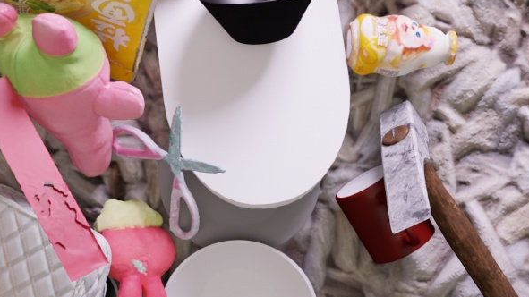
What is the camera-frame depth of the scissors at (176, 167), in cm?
86.7
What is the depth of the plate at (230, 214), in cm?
90.9
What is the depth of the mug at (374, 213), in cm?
85.7
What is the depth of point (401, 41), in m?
0.82
